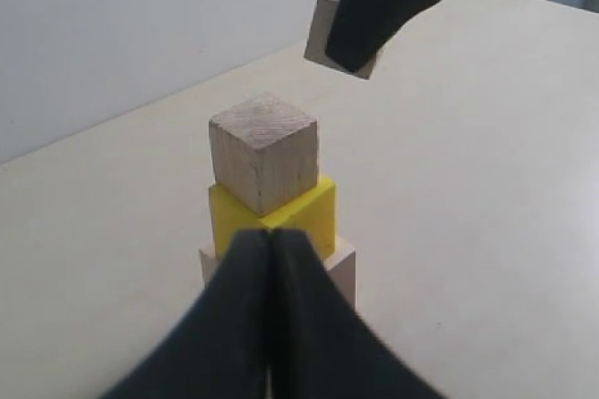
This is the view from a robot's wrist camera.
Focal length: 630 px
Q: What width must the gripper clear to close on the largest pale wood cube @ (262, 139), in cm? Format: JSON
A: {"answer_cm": 7.3}
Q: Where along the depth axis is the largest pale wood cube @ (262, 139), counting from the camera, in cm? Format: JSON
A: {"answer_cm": 37.1}
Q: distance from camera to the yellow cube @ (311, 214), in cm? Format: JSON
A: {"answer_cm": 40.3}
